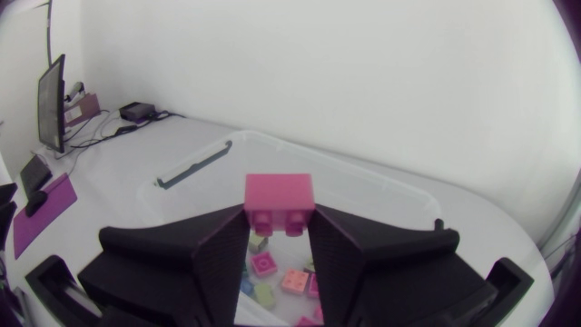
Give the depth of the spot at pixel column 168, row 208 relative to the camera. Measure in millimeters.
218
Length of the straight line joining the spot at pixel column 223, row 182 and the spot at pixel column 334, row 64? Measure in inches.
15.5
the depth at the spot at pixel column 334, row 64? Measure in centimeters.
48.2
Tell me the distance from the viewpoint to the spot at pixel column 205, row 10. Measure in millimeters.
538
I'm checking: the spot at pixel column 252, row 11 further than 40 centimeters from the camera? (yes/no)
yes
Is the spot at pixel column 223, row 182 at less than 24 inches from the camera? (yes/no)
yes
